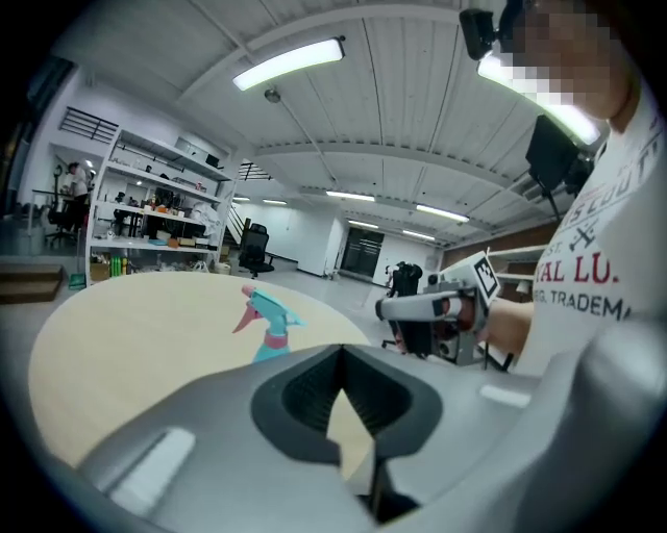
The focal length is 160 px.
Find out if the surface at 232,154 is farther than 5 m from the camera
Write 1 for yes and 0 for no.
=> 0
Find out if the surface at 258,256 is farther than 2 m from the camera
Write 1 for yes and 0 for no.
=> 1
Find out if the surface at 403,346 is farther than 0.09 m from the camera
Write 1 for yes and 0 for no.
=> 1
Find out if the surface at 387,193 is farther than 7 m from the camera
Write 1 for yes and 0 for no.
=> 0
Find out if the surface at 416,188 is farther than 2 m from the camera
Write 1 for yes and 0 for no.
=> 1
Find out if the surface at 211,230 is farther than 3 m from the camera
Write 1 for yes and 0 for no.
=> 0
